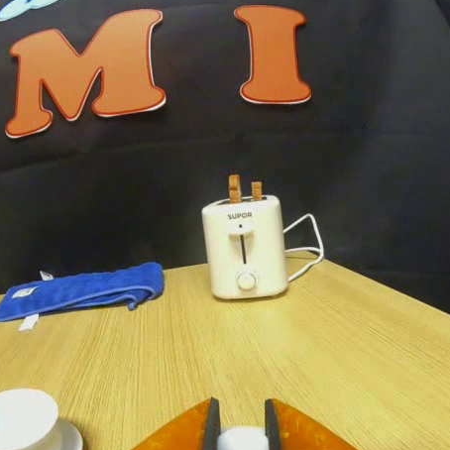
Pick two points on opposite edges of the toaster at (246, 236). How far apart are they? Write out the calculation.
Real size ≈ 12.6 cm
Edge pixels: (205, 242), (283, 232)
Size in pixels = √((283 - 205)² + (242 - 232)²) = 79 px
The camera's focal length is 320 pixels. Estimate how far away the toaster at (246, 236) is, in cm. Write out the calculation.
Depth = focal length × real size / size in pixels = 320 × 12.6 / 79 = 51.0 cm
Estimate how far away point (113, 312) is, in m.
0.52
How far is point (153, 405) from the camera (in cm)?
26.0
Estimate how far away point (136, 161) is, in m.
0.65
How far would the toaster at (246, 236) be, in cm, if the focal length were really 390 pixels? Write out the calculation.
Depth = focal length × real size / size in pixels = 390 × 12.6 / 79 = 62.2 cm
